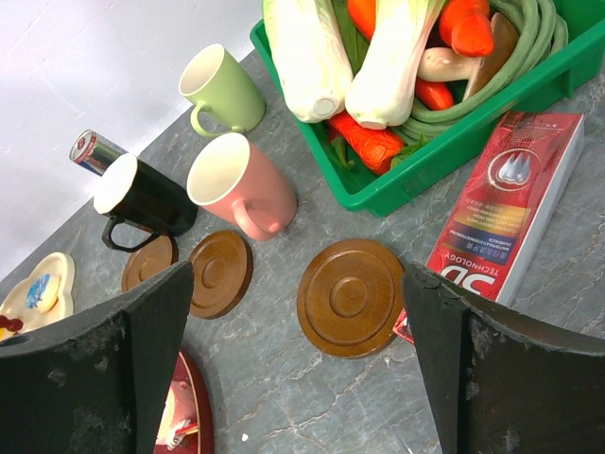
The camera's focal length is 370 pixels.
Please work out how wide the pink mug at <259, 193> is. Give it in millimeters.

74

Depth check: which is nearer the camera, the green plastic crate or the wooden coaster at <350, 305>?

green plastic crate

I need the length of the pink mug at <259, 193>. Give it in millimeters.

120

